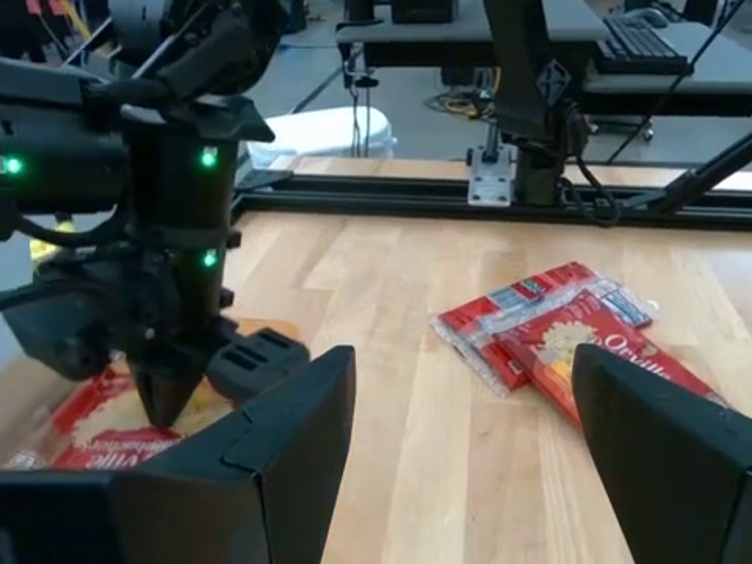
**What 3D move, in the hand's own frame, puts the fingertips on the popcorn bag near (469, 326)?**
right by 2.9cm; down by 12.4cm; forward by 30.0cm

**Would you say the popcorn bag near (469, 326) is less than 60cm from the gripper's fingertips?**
yes

